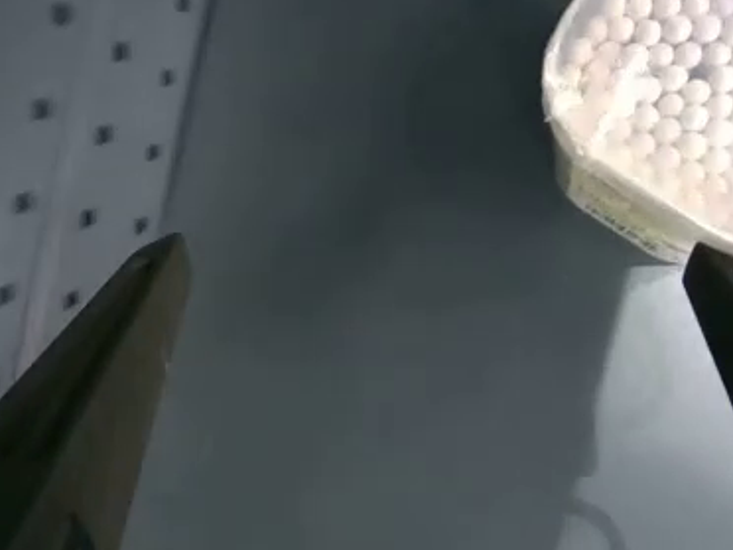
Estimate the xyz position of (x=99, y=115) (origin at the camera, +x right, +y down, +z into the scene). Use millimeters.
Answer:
(-71, -43, 176)

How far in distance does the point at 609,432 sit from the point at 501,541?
4.7 centimetres

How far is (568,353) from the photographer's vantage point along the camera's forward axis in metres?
0.193

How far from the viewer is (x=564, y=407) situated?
19.2 cm

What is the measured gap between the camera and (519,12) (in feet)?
0.658

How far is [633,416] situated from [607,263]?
0.151 ft

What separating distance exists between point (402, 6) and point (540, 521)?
169 mm

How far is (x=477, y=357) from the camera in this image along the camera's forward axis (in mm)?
201

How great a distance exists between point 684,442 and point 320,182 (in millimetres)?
139

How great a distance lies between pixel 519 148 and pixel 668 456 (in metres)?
0.102

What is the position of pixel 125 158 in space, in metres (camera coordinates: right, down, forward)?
(-0.069, -0.033, 0.188)

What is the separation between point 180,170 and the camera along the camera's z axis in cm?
21.1

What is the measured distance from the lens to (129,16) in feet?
0.583

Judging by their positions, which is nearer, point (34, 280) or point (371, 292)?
point (34, 280)

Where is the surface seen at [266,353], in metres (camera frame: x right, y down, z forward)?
(-0.034, 0.027, 0.222)

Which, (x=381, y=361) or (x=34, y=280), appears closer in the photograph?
(x=34, y=280)

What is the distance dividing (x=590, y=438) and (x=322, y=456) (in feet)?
0.283

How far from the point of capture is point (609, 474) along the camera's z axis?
0.187 m

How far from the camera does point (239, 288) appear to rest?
0.226m

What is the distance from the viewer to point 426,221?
0.684 feet
